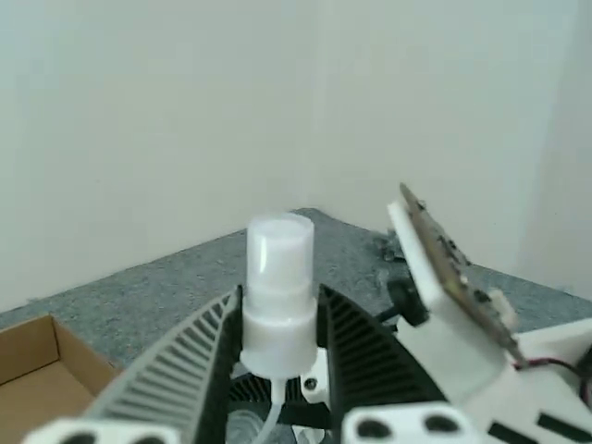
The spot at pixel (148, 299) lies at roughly 20.8 inches from the camera.
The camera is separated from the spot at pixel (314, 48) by 30.1 inches.
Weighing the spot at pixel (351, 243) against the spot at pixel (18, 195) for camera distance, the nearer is the spot at pixel (18, 195).
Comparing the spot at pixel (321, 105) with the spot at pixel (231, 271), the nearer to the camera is the spot at pixel (231, 271).
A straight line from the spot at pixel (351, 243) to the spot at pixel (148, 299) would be 14.0 inches long.
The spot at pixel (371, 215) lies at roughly 31.3 inches from the camera.
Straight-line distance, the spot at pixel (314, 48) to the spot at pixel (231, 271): 17.3 inches.
